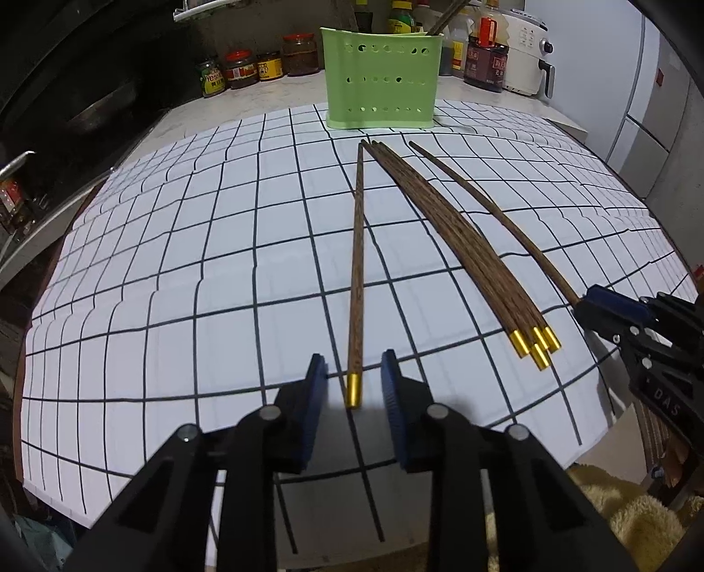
Please tell me the depth of the surface at 427,146 as seen from the camera. [millimetres] Format: JSON
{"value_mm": 258}
Camera distance of the surface at 463,225? [millimetres] Format: JSON
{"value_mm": 179}
is the surface at 165,368 closer than 310mm to the camera
Format: JSON
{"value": true}
Which is closer: the surface at 381,94, the surface at 365,419? Format: JSON
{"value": "surface at 365,419"}
Estimate, in the real 3D scene, the distance from the surface at 365,419 to the surface at 538,122. [millimetres] Format: JSON
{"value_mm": 633}
which one is more distant the surface at 538,122 or the surface at 228,130
Format: JSON
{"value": "surface at 538,122"}
Length of the straight line joining the surface at 463,225 and the surface at 427,146? [millimetres] Format: JSON
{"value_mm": 138}
how far between the surface at 165,368 and the surface at 381,94
[millimetres] Format: JSON
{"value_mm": 338}
